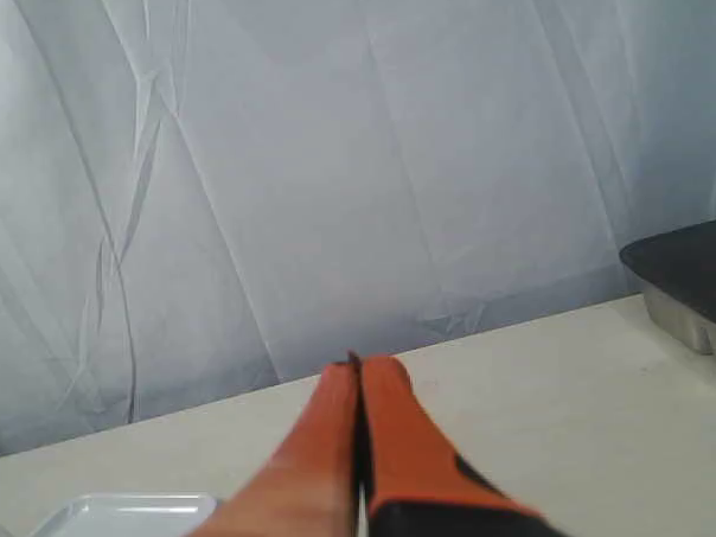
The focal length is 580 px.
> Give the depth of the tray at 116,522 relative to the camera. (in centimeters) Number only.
55.0
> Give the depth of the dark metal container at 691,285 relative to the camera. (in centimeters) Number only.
51.6
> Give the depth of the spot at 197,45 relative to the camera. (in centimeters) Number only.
65.5
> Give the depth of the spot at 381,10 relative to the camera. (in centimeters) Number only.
63.0
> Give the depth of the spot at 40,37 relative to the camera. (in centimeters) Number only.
66.2
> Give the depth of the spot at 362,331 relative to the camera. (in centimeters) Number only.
75.8
